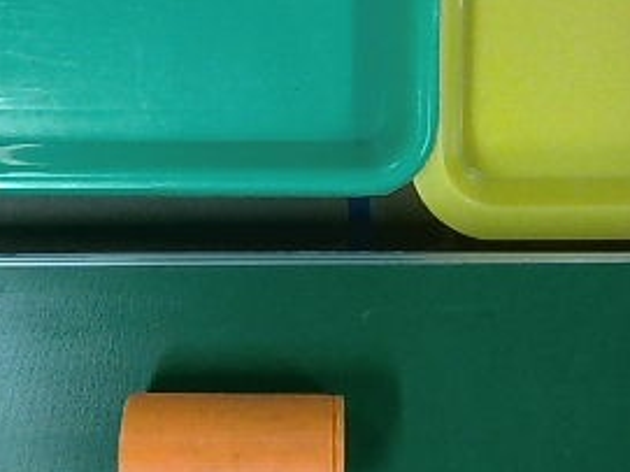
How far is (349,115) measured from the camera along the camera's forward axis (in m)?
0.46

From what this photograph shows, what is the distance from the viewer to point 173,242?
47.5cm

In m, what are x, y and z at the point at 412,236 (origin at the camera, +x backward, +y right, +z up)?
(-0.474, 0.043, 0.000)

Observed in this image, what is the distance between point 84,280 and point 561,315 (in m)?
0.18

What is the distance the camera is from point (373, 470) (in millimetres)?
419

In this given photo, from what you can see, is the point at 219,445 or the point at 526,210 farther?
the point at 526,210

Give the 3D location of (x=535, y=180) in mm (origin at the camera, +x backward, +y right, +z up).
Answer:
(-465, 95, 24)

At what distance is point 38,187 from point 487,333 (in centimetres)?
19.0

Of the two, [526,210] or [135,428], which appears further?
[526,210]

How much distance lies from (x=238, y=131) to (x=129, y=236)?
0.07m

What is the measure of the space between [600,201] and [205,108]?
170 millimetres

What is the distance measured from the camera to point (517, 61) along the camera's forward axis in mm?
461

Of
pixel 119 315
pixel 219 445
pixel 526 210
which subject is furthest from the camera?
pixel 526 210

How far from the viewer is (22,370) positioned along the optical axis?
1.365 feet

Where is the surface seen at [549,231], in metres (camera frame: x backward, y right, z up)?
(-0.444, 0.096, 0.002)

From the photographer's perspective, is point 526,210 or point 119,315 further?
point 526,210

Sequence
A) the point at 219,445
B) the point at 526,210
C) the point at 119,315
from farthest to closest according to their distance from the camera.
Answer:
the point at 526,210 > the point at 119,315 > the point at 219,445

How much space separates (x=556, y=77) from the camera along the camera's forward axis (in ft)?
1.51

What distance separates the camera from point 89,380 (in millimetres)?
416

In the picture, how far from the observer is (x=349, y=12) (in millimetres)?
455

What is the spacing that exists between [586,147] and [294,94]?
0.418ft

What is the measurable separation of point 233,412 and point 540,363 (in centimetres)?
11.8

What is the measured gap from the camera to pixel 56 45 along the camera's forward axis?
0.46 metres
